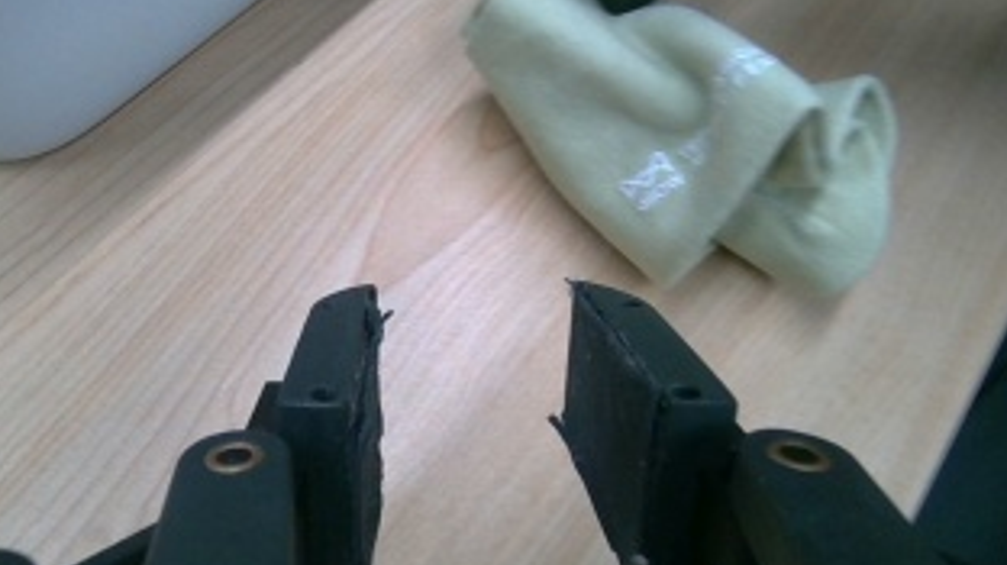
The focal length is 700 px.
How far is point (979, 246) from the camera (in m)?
0.182
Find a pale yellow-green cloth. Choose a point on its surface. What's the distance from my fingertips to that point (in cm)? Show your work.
Where the fingertips would meet: at (463, 350), depth ≈ 11.4 cm
Pale yellow-green cloth: at (701, 150), depth ≈ 16.6 cm
Ahead = object depth - fingertip depth = 16.6 - 11.4 = 5.2 cm
Right of the fingertips ≈ 6.1 cm
Down from the fingertips ≈ -4.4 cm
Straight-line distance = √(ahead² + right² + down²) = √(5.2² + 6.1² + (-4.4)²) = 9.1 cm
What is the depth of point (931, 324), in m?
0.173
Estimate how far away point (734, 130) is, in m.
0.160
